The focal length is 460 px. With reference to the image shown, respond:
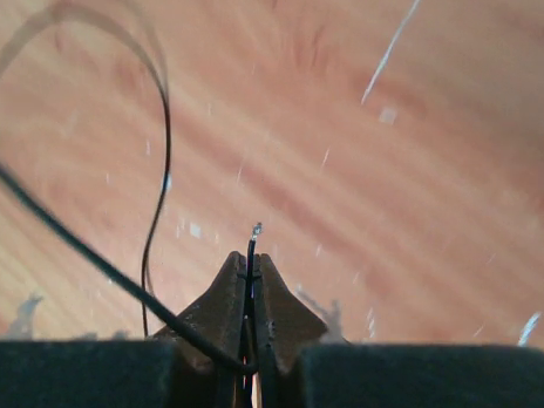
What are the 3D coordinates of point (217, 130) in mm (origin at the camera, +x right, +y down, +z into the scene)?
(-39, -52, 321)

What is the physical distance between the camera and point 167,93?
1.082 feet

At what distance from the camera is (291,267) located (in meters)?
0.310

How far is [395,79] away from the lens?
11.59 inches

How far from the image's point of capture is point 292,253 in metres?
0.310

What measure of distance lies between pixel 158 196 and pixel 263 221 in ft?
0.265

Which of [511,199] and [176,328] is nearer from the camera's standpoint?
[176,328]

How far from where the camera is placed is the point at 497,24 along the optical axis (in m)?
0.281

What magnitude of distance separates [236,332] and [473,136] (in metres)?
0.248

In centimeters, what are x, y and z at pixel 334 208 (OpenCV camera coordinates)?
(4.1, 0.3, 30.4)

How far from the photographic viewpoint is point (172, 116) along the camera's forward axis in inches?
12.94

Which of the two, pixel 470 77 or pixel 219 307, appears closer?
pixel 219 307

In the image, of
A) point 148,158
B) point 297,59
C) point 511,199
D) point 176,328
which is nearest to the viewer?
point 176,328

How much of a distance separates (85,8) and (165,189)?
156 mm

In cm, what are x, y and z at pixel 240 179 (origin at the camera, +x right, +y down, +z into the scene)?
(-2.2, -1.7, 31.8)

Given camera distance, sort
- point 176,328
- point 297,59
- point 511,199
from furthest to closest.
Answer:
point 297,59, point 511,199, point 176,328

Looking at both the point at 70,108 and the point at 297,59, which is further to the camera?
the point at 70,108

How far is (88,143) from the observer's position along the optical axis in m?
0.345

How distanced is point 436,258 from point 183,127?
0.193m

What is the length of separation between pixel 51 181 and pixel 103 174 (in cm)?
4.8

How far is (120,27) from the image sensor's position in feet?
1.109

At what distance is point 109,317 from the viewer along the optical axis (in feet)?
1.118

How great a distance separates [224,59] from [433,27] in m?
0.139
